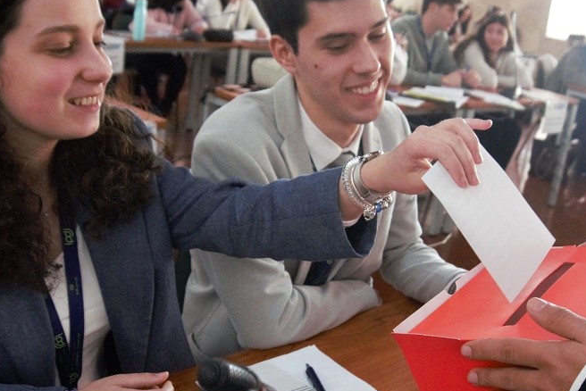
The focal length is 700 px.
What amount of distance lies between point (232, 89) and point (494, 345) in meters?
4.22

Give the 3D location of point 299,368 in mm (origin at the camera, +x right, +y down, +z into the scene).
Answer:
(12, 318, 1270)

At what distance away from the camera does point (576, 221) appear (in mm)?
5440

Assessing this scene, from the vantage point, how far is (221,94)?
15.9 ft

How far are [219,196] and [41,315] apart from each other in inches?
15.4

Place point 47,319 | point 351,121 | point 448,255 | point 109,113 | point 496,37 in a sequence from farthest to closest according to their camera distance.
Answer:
point 496,37 → point 448,255 → point 351,121 → point 109,113 → point 47,319

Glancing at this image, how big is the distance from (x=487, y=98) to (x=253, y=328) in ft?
15.0

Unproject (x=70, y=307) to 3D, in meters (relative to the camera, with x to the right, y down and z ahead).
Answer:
(-0.39, 0.20, 1.22)

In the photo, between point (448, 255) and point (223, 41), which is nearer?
point (448, 255)

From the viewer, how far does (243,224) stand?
1288mm

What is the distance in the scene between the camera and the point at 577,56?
6849 millimetres

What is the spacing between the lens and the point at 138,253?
1279 millimetres

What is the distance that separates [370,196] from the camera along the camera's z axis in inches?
47.1

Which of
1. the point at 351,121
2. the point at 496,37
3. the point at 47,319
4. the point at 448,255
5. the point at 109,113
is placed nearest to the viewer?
the point at 47,319

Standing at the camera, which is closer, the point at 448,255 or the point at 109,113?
the point at 109,113

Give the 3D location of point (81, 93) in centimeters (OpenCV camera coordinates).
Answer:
(-35, -17, 117)

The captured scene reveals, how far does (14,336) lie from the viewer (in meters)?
1.11

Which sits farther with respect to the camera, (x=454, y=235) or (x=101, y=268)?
(x=454, y=235)

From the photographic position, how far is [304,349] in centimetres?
134

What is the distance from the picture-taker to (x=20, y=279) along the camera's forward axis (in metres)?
1.11

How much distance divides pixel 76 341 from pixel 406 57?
186 inches

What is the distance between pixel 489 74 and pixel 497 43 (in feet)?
1.04

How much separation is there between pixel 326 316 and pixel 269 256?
22 centimetres
